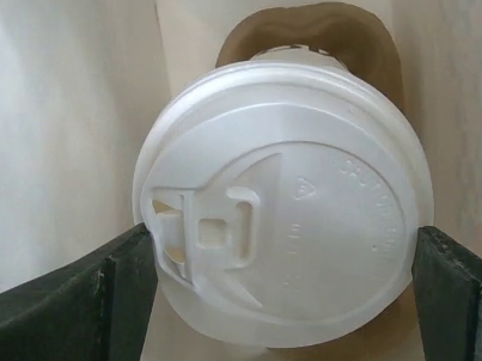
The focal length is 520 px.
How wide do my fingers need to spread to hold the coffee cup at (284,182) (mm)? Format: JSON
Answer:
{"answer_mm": 77}
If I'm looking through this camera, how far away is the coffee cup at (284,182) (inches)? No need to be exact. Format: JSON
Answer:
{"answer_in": 5}
